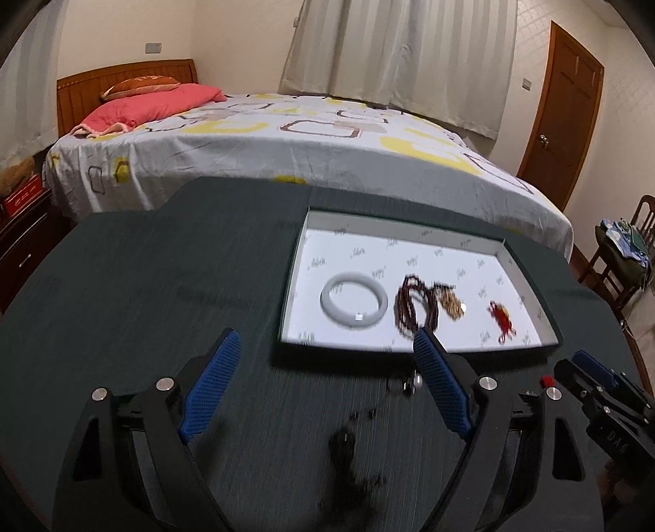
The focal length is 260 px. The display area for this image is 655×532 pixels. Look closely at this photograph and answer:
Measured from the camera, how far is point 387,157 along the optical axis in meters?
0.509

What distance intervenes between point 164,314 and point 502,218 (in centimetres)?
69.0

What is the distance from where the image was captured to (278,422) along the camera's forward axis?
0.165 metres

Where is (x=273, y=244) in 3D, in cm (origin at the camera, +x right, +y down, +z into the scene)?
(-6.9, -2.8, 32.4)

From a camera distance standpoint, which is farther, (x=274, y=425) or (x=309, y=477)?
(x=274, y=425)

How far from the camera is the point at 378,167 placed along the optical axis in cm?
51.7

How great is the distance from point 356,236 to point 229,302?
0.642 feet

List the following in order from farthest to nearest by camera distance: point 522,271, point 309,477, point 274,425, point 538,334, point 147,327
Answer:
point 522,271 → point 538,334 → point 147,327 → point 274,425 → point 309,477

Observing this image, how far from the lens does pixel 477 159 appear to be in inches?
28.61

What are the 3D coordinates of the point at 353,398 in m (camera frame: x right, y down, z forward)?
(0.021, 0.108, 0.188)

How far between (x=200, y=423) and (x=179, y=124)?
3.029 feet

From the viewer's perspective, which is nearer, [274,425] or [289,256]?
[274,425]

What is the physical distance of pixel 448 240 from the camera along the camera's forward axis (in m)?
0.362

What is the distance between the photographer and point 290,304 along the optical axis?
24.1cm

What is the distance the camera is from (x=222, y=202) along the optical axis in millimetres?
421

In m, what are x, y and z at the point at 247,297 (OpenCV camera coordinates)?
(-0.083, 0.032, 0.253)

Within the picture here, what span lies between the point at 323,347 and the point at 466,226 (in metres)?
0.437

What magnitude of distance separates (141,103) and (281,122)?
0.745 m

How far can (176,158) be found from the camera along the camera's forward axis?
54.0 centimetres

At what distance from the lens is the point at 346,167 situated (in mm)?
525

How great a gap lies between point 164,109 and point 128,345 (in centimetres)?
118.0

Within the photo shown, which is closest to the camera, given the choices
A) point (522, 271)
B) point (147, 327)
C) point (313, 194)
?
point (147, 327)

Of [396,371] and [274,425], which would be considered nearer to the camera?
[274,425]
